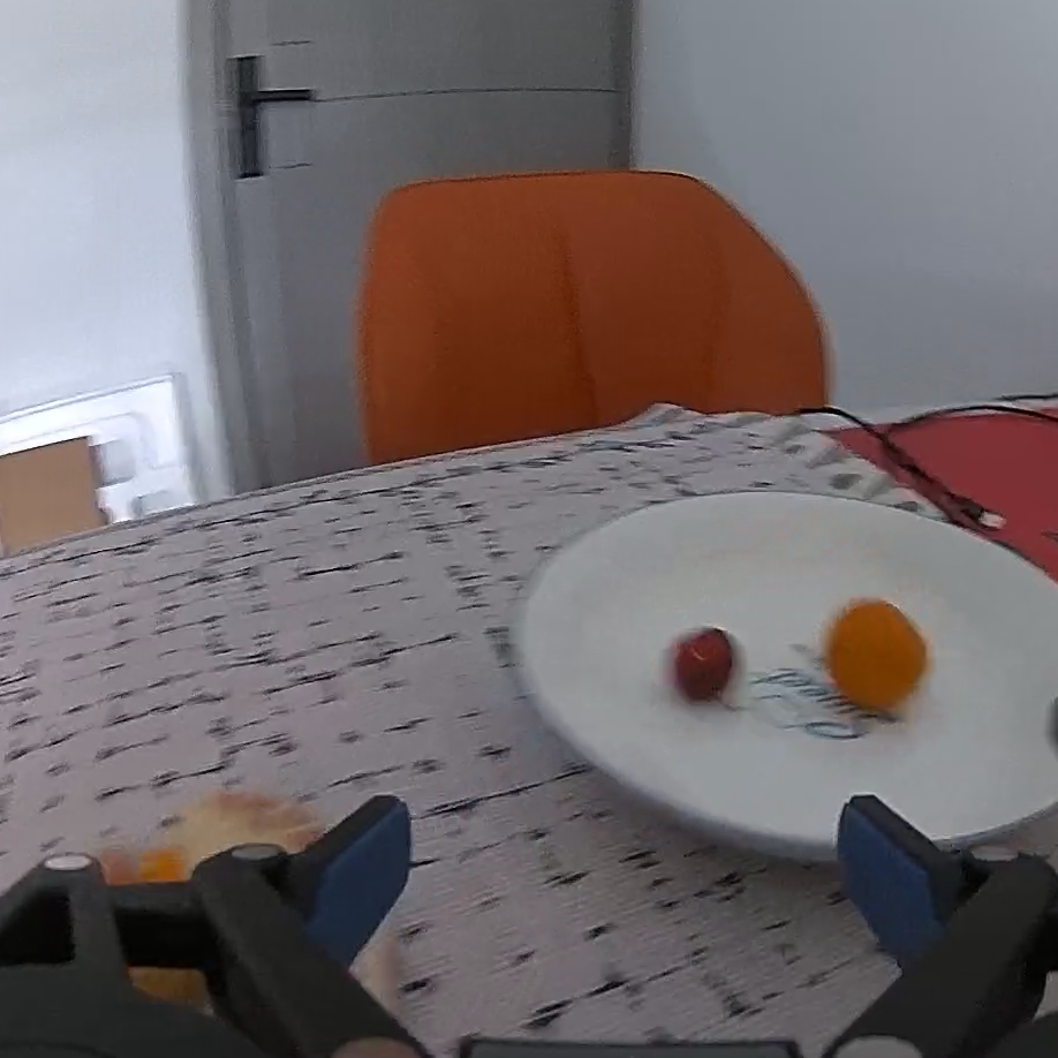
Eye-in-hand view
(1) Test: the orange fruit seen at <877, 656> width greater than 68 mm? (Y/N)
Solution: N
